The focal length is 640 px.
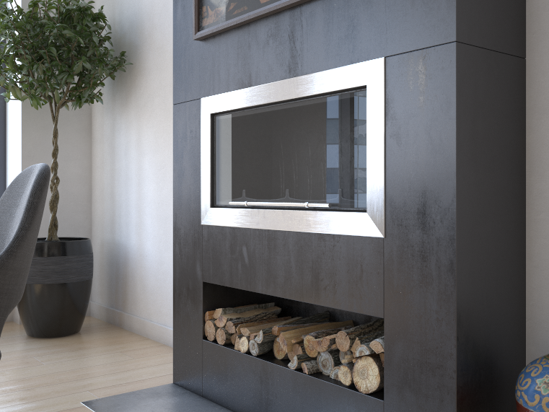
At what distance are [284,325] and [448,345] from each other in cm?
83

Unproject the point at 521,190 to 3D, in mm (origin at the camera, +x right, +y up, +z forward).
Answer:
(696, 43, 1769)

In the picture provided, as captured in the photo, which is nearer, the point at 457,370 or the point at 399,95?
the point at 457,370

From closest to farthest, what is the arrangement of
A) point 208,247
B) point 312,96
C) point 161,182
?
point 312,96 < point 208,247 < point 161,182

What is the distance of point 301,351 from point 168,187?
5.35ft

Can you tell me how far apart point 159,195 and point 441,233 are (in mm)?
2245

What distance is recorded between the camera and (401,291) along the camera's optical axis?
175 cm

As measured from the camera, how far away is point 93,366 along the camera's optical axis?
309 centimetres

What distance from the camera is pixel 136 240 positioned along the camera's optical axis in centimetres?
384

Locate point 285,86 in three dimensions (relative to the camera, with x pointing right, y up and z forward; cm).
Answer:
(4, 40, 214)

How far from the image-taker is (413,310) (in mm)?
1712

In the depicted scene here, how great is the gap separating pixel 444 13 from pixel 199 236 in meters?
1.39

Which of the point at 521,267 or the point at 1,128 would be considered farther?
the point at 1,128

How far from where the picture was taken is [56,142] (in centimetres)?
381

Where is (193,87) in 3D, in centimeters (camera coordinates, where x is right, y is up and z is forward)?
(-33, 49, 264)

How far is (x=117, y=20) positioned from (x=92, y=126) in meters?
0.75

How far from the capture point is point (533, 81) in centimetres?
176

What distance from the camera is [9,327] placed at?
13.2 feet

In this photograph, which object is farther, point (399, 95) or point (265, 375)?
point (265, 375)

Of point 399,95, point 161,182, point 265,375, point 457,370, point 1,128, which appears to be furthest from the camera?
point 1,128

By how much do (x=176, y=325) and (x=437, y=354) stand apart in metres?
1.42

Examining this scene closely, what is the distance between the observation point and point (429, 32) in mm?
1654

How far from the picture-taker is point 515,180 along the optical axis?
5.74 feet
